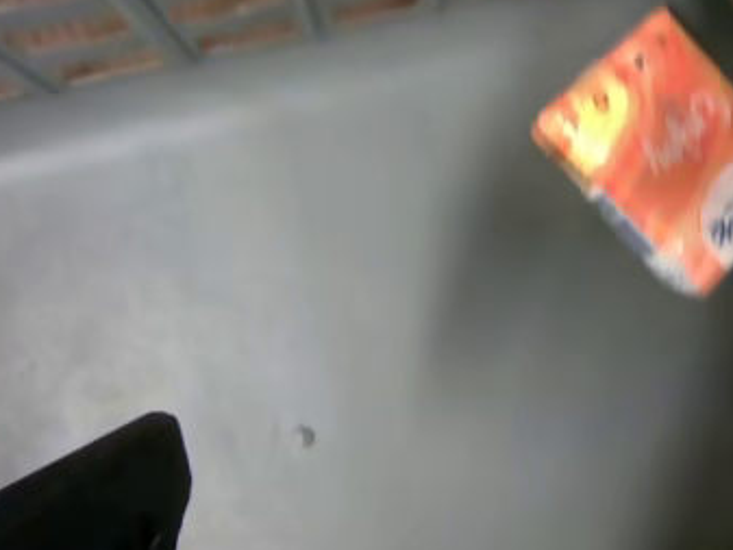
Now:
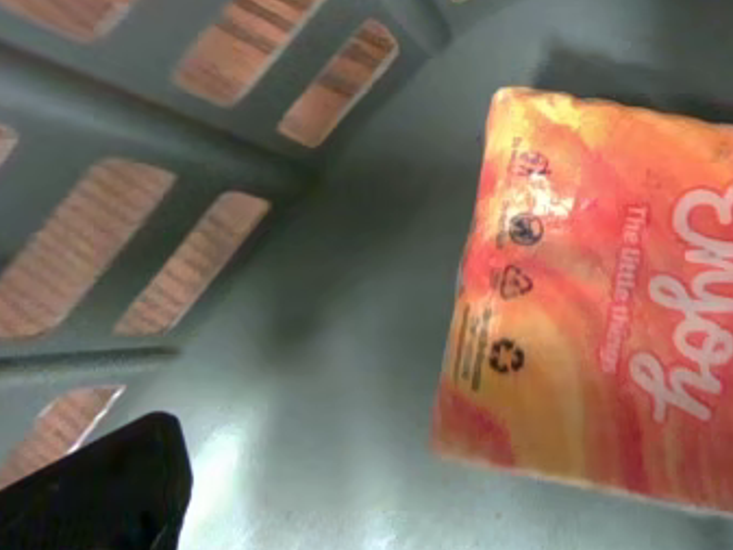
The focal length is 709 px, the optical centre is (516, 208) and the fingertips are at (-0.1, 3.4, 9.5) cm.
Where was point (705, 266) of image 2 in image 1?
[691, 122]
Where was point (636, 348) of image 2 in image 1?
[648, 134]
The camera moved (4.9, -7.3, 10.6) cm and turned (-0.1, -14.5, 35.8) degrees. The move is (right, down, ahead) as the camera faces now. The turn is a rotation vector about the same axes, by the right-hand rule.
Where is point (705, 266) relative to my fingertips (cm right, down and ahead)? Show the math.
Match in image 1: (691, 122)
Lens distortion: small
With the camera's turn undone = (691, 122) rotated by (0.1, 14.5, -35.8) degrees = (791, -38)
Disparity in y = -38 − 266 = -304 px
Pixels from centre = -38 − 208 = -246 px
Depth = (focal length × move down − pixels from centre × move ahead) ÷ disparity = (709 × (-7.3) − (-246) × 10.6) ÷ (-304) = (-5175.7 − (-2607.6)) ÷ (-304) = -2568.1 ÷ (-304) = 8.4 cm
Right of the camera = (x − centre x) × depth ÷ focal length = (705 − 516) × 8.4 ÷ 709 = 2.2 cm
Down from the camera = (y − centre y) × depth ÷ focal length = (266 − 208) × 8.4 ÷ 709 = 0.7 cm
From the fingertips = (right, down, depth) − fingertips = (2.2, 0.7, 8.4) − (-0.1, 3.4, 9.5) = (2.3, -2.7, -1.1) cm
Between the fingers? no
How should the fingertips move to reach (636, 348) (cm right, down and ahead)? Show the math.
Match in image 1: (648, 134)
Lens distortion: small
With the camera's turn undone = (648, 134) rotated by (0.1, 14.5, -35.8) degrees = (758, 3)
Disparity in y = 3 − 348 = -345 px
Pixels from centre = 3 − 208 = -205 px
Depth = (focal length × move down − pixels from centre × move ahead) ÷ disparity = (709 × (-7.3) − (-205) × 10.6) ÷ (-345) = (-5175.7 − (-2173)) ÷ (-345) = -3002.7 ÷ (-345) = 8.7 cm
Right of the camera = (x − centre x) × depth ÷ focal length = (636 − 516) × 8.7 ÷ 709 = 1.5 cm
Down from the camera = (y − centre y) × depth ÷ focal length = (348 − 208) × 8.7 ÷ 709 = 1.7 cm
From the fingertips = (right, down, depth) − fingertips = (1.5, 1.7, 8.7) − (-0.1, 3.4, 9.5) = (1.6, -1.7, -0.8) cm
Between the fingers? no
